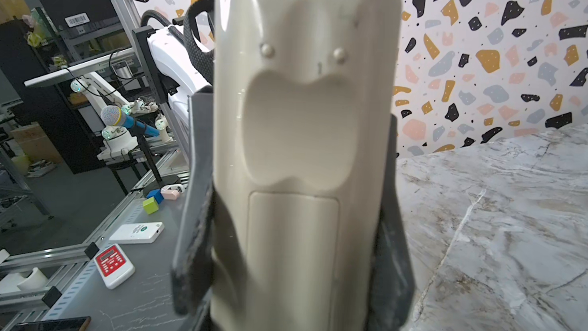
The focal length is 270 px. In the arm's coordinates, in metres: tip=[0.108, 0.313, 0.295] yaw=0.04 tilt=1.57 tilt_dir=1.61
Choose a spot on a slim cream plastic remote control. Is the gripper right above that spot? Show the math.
Slim cream plastic remote control: pixel (307, 54)
Going straight down, the gripper lands at: (284, 313)
Gap right in the picture ≈ 0.023 m
Gap up in the picture ≈ 0.010 m
Picture right, in the arm's axes = (cos(yaw), sin(yaw)) = (cos(0.04), sin(0.04)) = (0.999, 0.040)
Picture up, in the arm's axes = (-sin(yaw), cos(yaw)) = (-0.040, 0.999)
Move = gap right * picture right + gap up * picture up = 0.023 * (0.999, 0.040) + 0.010 * (-0.040, 0.999) = (0.023, 0.011) m
Goal = tip + move = (0.108, 0.313) + (0.023, 0.011) = (0.131, 0.324) m
Length of the move = sqrt(0.023^2 + 0.011^2) = 0.025 m
Lined up (within 0.02 m)? 0.025 >= 0.02, so no
